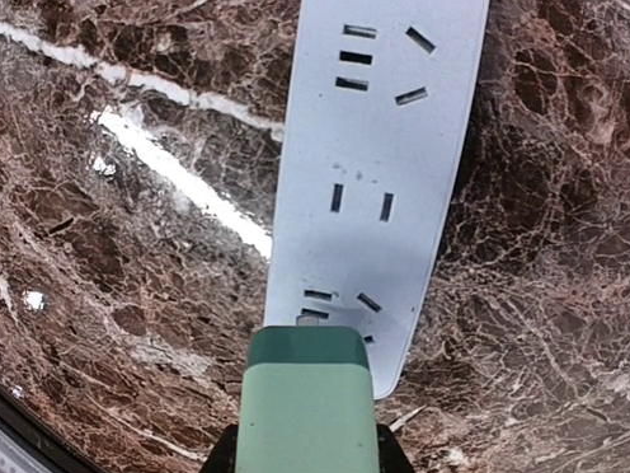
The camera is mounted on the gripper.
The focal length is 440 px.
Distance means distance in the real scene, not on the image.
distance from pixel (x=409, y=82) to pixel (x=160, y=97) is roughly 8.3 centimetres
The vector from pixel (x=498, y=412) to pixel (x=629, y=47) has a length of 14.7 centimetres.
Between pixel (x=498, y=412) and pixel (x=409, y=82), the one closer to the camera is pixel (x=409, y=82).
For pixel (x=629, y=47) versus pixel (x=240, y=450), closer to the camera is pixel (x=240, y=450).
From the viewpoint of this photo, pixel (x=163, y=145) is 14.0 centimetres away.
